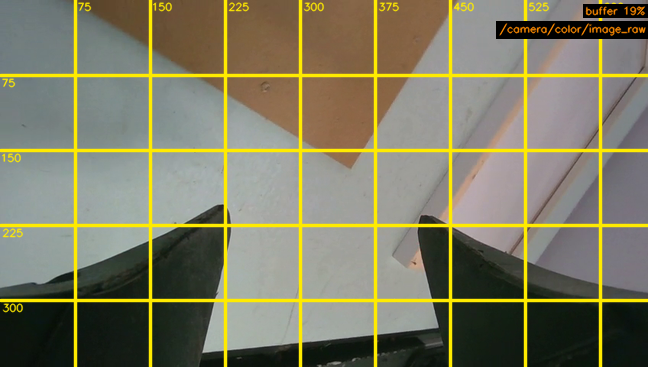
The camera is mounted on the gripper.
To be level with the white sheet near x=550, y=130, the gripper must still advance 25 cm.
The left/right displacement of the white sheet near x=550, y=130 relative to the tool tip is 30 cm to the right.
